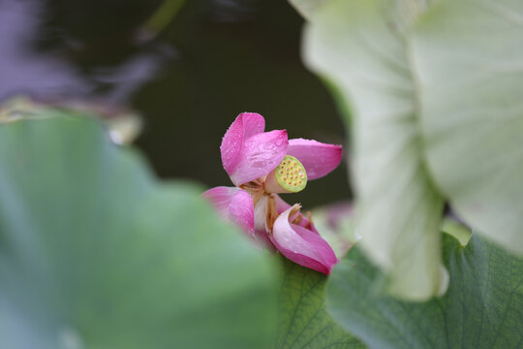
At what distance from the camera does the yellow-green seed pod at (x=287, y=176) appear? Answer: 755 mm
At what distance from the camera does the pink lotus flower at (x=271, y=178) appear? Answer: 761 mm
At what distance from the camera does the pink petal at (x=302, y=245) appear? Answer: 738 mm
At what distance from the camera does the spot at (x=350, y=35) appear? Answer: 613 mm
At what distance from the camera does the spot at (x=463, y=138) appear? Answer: 614 mm
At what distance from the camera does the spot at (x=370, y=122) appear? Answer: 595 mm
